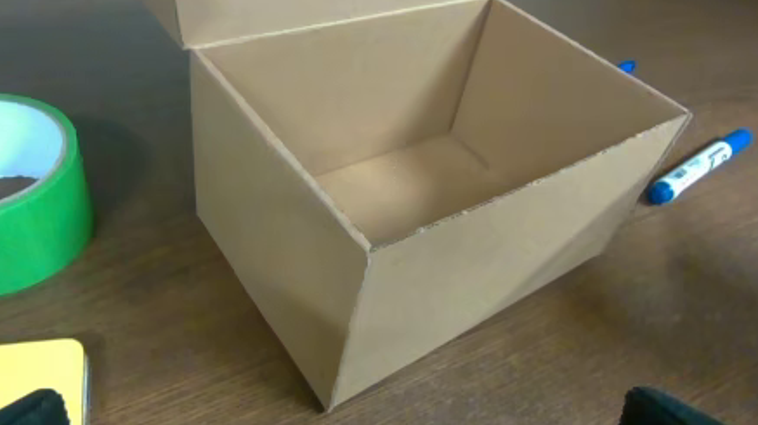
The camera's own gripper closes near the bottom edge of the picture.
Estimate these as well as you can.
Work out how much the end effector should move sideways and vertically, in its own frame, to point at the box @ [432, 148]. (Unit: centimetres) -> Move the gripper 5.4 cm right and 5.2 cm down.
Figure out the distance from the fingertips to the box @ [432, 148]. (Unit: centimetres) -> Looks like 29.7 cm.
